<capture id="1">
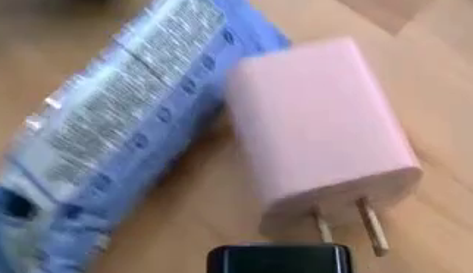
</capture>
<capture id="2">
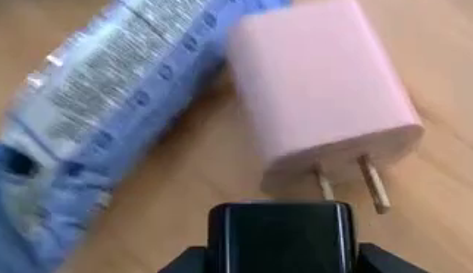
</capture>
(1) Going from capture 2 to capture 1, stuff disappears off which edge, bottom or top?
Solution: bottom
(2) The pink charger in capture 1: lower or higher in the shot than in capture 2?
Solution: lower
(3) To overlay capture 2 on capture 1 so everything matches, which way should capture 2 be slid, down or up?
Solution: down
